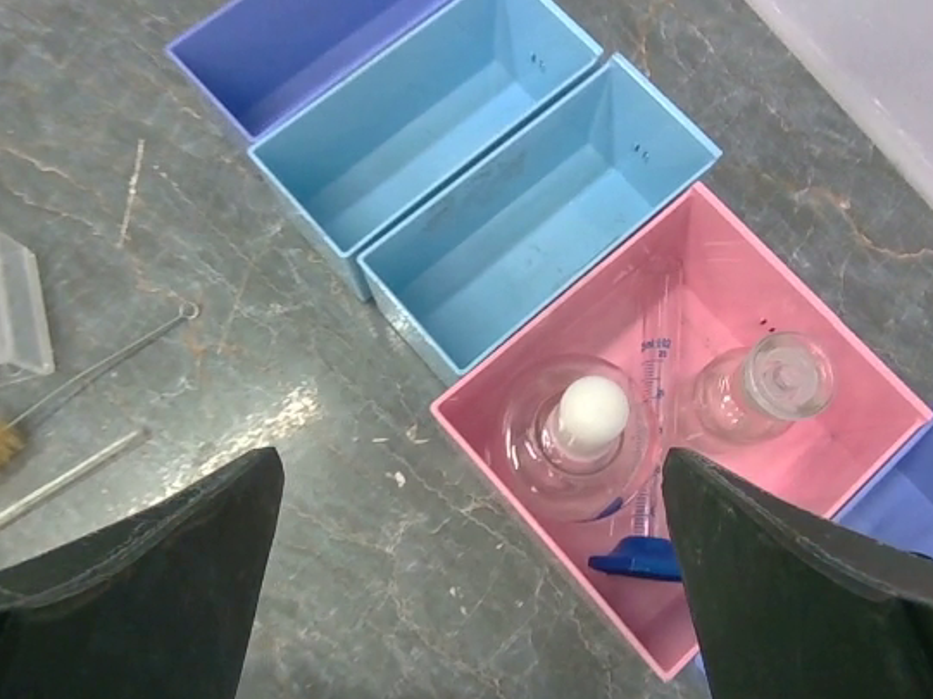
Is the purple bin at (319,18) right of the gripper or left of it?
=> left
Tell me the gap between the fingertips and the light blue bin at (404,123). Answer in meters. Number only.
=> 0.302
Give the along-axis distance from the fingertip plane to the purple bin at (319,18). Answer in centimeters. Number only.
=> 32.7
